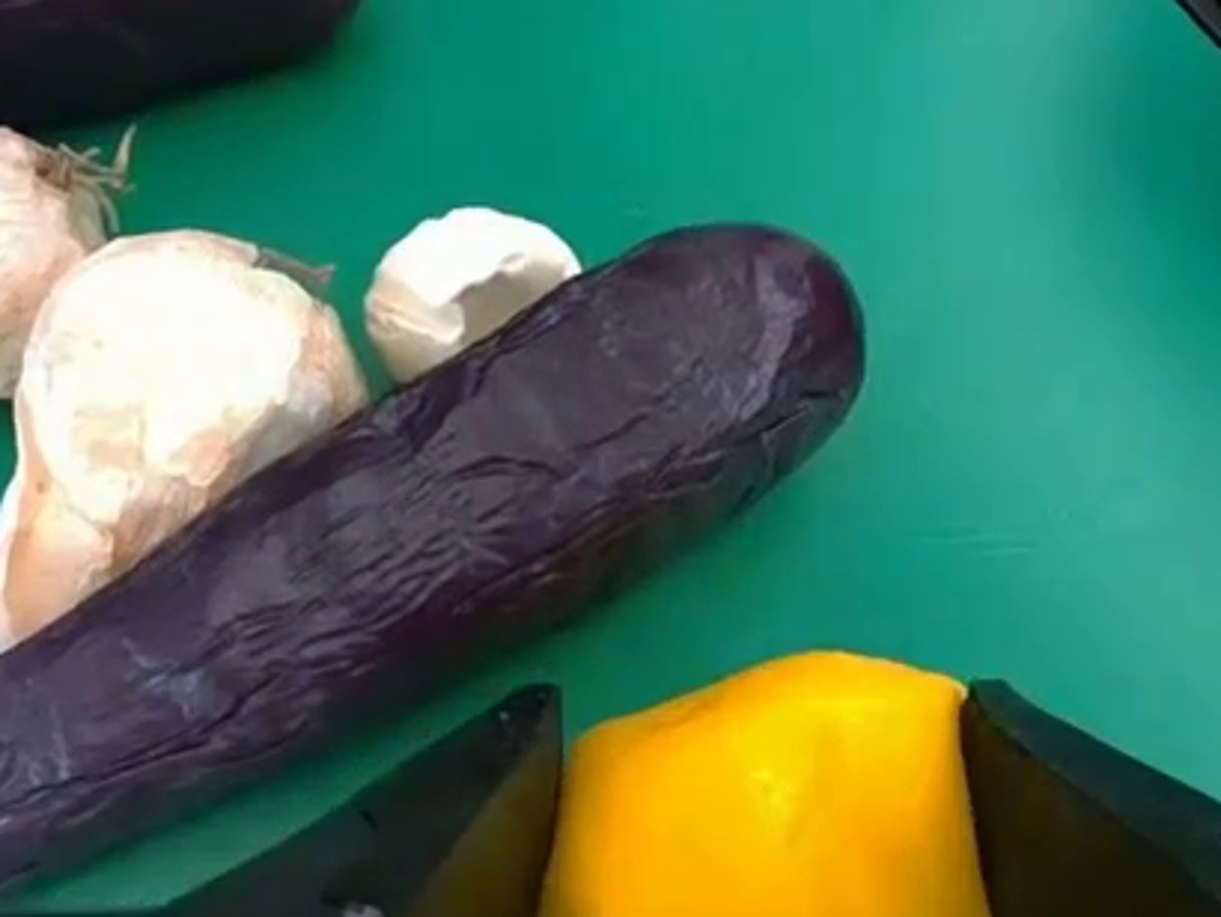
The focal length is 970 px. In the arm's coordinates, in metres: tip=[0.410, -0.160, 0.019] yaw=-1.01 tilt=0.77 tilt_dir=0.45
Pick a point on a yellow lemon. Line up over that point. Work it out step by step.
Yellow lemon: at (754, 850)
Spot straight below the gripper: (765, 713)
Gap right in the picture: about -0.003 m
Gap up in the picture: about -0.017 m
Picture right, in the arm's axes = (cos(yaw), sin(yaw)) = (cos(-1.01), sin(-1.01)) = (0.532, -0.847)
Picture up, in the arm's axes = (-sin(yaw), cos(yaw)) = (0.847, 0.532)
Move = gap right * picture right + gap up * picture up = -0.003 * (0.532, -0.847) + (-0.017) * (0.847, 0.532) = (-0.016, -0.007) m
Target = tip + move = (0.410, -0.160) + (-0.016, -0.007) = (0.394, -0.167) m
Length of the move = sqrt((-0.016)^2 + (-0.007)^2) = 0.017 m
Lined up before the move (within 0.02 m)? 0.017 < 0.02, so yes
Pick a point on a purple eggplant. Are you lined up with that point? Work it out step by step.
Purple eggplant: at (358, 552)
Spot straight below the gripper: (765, 713)
Gap right in the picture: about -0.048 m
Gap up in the picture: about 0.018 m
Picture right, in the arm's axes = (cos(yaw), sin(yaw)) = (cos(-1.01), sin(-1.01)) = (0.532, -0.847)
Picture up, in the arm's axes = (-sin(yaw), cos(yaw)) = (0.847, 0.532)
Move = gap right * picture right + gap up * picture up = -0.048 * (0.532, -0.847) + 0.018 * (0.847, 0.532) = (-0.010, 0.050) m
Target = tip + move = (0.410, -0.160) + (-0.010, 0.050) = (0.400, -0.110) m
Length of the move = sqrt((-0.010)^2 + 0.050^2) = 0.051 m
Lined up (within 0.02 m)? 0.051 >= 0.02, so no
